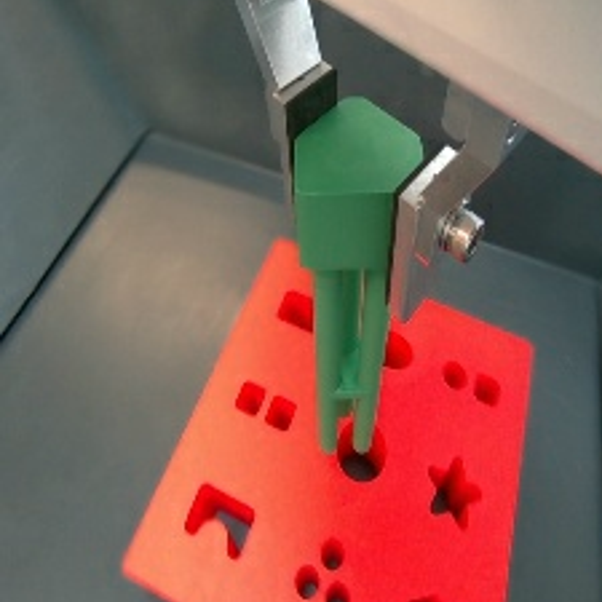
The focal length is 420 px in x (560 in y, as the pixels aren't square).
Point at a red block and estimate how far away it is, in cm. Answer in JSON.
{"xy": [330, 573], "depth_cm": 26.4}
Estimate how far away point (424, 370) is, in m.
0.328
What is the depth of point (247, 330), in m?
0.339
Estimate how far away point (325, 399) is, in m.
0.206
